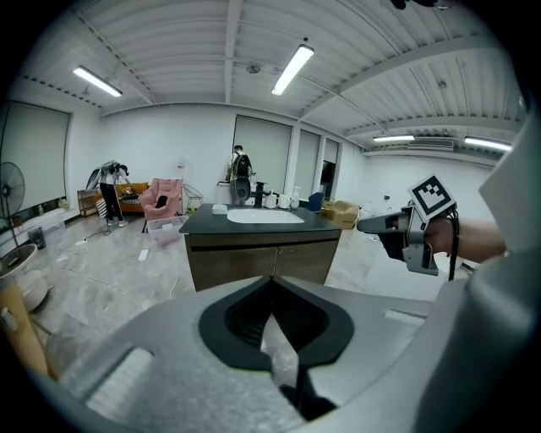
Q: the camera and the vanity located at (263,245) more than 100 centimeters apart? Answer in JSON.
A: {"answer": false}
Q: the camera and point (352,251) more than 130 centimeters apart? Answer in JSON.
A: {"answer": true}
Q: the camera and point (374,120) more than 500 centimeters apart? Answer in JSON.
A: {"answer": false}
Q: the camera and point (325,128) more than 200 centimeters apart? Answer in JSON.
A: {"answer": true}
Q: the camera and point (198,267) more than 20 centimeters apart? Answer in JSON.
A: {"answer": true}
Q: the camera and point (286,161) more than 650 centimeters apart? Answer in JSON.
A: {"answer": false}
